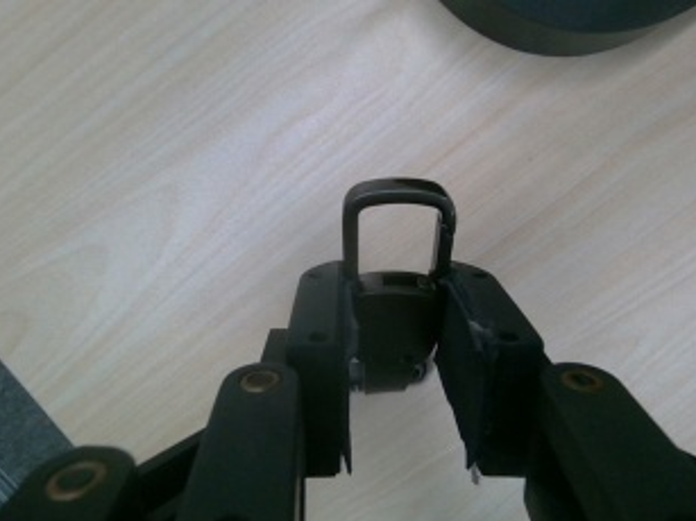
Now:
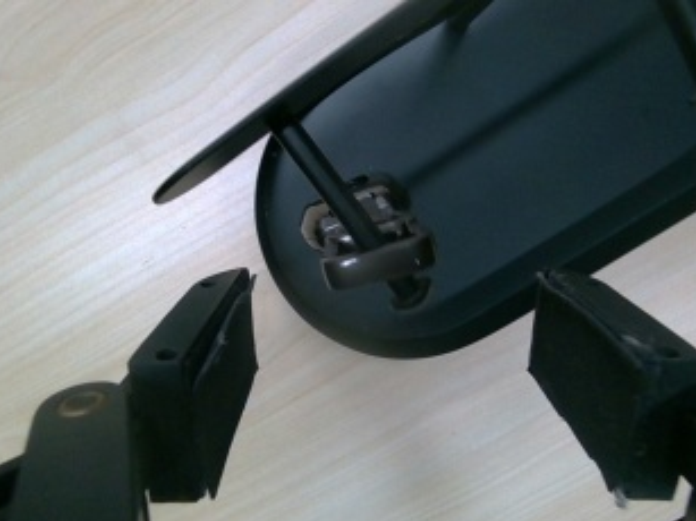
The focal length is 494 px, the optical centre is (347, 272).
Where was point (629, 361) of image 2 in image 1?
on the gripper
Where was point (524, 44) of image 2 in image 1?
out of view
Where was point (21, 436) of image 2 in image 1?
[94, 244]
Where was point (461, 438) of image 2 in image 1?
[668, 190]
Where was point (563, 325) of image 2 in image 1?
on the gripper
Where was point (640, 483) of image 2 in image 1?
on the gripper
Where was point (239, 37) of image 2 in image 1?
out of view
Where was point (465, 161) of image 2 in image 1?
out of view
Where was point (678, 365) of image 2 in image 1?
on the gripper
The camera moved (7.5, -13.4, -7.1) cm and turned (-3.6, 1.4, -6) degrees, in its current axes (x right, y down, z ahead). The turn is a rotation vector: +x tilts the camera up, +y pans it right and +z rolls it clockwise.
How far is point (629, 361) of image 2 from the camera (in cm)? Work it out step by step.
Same point in image 1: it moves with the camera, so can't triangulate
Estimated depth ≈ 7.1 cm
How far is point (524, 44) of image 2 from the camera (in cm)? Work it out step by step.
Same point in image 1: out of view, so can't triangulate
Estimated depth ≈ 24.8 cm
